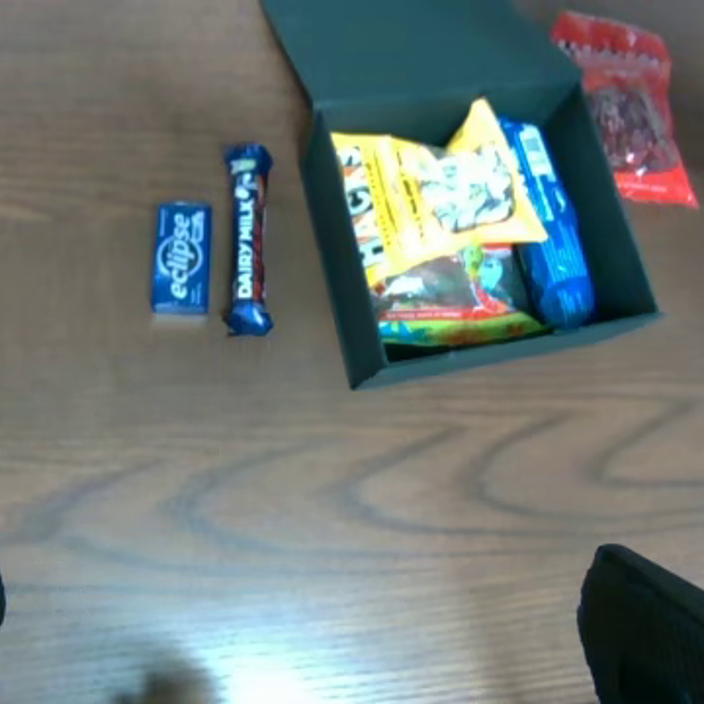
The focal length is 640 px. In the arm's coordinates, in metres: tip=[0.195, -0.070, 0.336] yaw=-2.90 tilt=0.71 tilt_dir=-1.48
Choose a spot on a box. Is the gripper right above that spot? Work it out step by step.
Box: pixel (396, 59)
Spot straight below the gripper: (215, 525)
Offset right in the picture ≈ 0.115 m
Offset up in the picture ≈ 0.327 m
Picture right, in the arm's axes = (cos(yaw), sin(yaw)) = (cos(-2.90), sin(-2.90)) = (-0.971, -0.239)
Picture up, in the arm's axes = (-sin(yaw), cos(yaw)) = (0.239, -0.971)
Move = offset right × picture right + offset up × picture up = 0.115 × (-0.971, -0.239) + 0.327 × (0.239, -0.971) = (-0.034, -0.345) m
New position = tip + move = (0.195, -0.070) + (-0.034, -0.345) = (0.161, -0.415) m
Length of the move = √((-0.034)² + (-0.345)²) = 0.347 m
Lined up (within 0.02 m)? 0.347 ≥ 0.02, so no
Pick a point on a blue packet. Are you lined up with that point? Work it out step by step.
Blue packet: pixel (558, 274)
Spot straight below the gripper: (215, 525)
Offset right in the picture ≈ 0.237 m
Offset up in the picture ≈ 0.177 m
Picture right, in the arm's axes = (cos(yaw), sin(yaw)) = (cos(-2.90), sin(-2.90)) = (-0.971, -0.239)
Picture up, in the arm's axes = (-sin(yaw), cos(yaw)) = (0.239, -0.971)
Move = offset right × picture right + offset up × picture up = 0.237 × (-0.971, -0.239) + 0.177 × (0.239, -0.971) = (-0.188, -0.229) m
New position = tip + move = (0.195, -0.070) + (-0.188, -0.229) = (0.007, -0.299) m
Length of the move = √((-0.188)² + (-0.229)²) = 0.296 m
Lined up (within 0.02 m)? 0.296 ≥ 0.02, so no
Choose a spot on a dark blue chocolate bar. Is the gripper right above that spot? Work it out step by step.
Dark blue chocolate bar: pixel (249, 159)
Spot straight below the gripper: (215, 525)
Offset right in the picture ≈ 0.013 m
Offset up in the picture ≈ 0.259 m
Picture right, in the arm's axes = (cos(yaw), sin(yaw)) = (cos(-2.90), sin(-2.90)) = (-0.971, -0.239)
Picture up, in the arm's axes = (-sin(yaw), cos(yaw)) = (0.239, -0.971)
Move = offset right × picture right + offset up × picture up = 0.013 × (-0.971, -0.239) + 0.259 × (0.239, -0.971) = (0.049, -0.255) m
New position = tip + move = (0.195, -0.070) + (0.049, -0.255) = (0.244, -0.325) m
Length of the move = √(0.049² + (-0.255)²) = 0.260 m
Lined up (within 0.02 m)? 0.260 ≥ 0.02, so no
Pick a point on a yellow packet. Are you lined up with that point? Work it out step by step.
Yellow packet: pixel (435, 198)
Spot straight below the gripper: (215, 525)
Offset right in the picture ≈ 0.141 m
Offset up in the picture ≈ 0.223 m
Picture right, in the arm's axes = (cos(yaw), sin(yaw)) = (cos(-2.90), sin(-2.90)) = (-0.971, -0.239)
Picture up, in the arm's axes = (-sin(yaw), cos(yaw)) = (0.239, -0.971)
Move = offset right × picture right + offset up × picture up = 0.141 × (-0.971, -0.239) + 0.223 × (0.239, -0.971) = (-0.084, -0.250) m
New position = tip + move = (0.195, -0.070) + (-0.084, -0.250) = (0.111, -0.320) m
Length of the move = √((-0.084)² + (-0.250)²) = 0.264 m
Lined up (within 0.02 m)? 0.264 ≥ 0.02, so no
